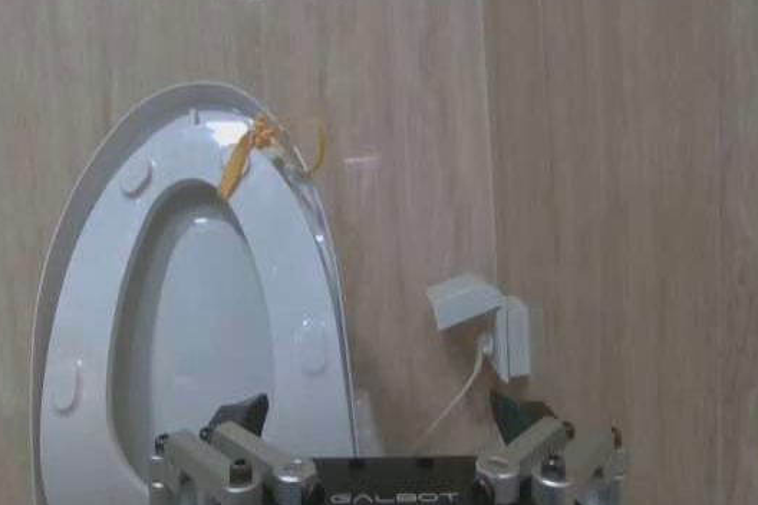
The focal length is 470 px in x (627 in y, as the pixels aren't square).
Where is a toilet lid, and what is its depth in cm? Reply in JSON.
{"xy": [188, 301], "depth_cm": 62.2}
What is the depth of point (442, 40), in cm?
88.1
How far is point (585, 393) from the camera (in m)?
0.639
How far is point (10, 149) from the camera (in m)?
0.858
